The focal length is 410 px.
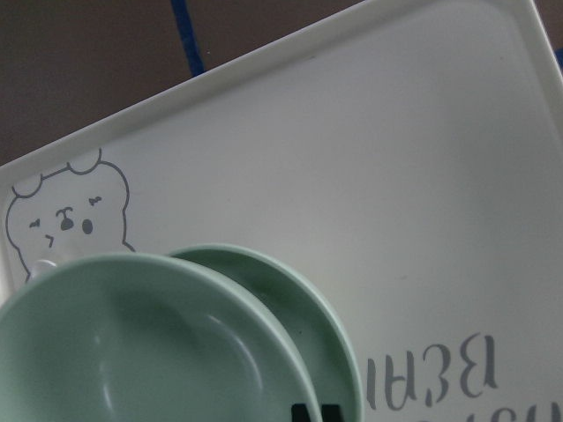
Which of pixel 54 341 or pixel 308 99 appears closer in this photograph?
pixel 54 341

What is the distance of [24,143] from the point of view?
30.2 centimetres

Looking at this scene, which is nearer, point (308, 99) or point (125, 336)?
point (125, 336)

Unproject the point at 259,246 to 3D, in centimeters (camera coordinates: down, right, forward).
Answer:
(2.1, -1.3, 23.9)

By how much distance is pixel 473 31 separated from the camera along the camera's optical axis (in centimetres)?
20.6

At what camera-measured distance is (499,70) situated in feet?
0.66

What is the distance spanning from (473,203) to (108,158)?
0.744ft

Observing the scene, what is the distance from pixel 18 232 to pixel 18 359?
0.483ft

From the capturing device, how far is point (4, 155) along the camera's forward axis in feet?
1.01

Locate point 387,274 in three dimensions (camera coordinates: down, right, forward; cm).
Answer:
(3.4, 5.6, 21.7)

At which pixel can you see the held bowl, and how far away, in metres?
(132, 344), 0.190 metres

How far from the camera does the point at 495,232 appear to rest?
0.20m

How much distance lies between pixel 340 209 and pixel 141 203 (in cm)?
13.0

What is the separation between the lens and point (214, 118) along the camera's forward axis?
25.0 cm

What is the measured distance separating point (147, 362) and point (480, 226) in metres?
0.17

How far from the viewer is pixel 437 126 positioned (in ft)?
0.69

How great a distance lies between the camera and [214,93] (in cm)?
25.1

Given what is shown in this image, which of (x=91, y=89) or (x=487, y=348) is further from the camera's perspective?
(x=91, y=89)
